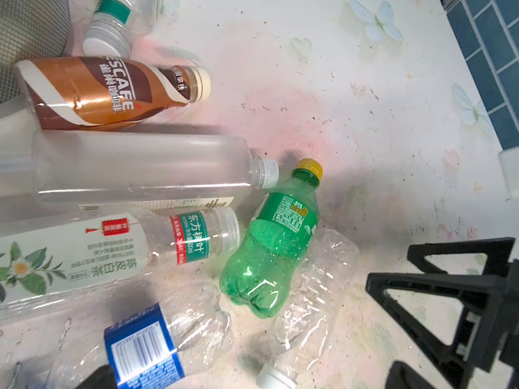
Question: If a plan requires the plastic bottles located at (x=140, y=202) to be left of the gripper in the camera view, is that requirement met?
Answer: Yes

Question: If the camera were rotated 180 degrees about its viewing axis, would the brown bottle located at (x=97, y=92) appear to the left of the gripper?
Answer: No

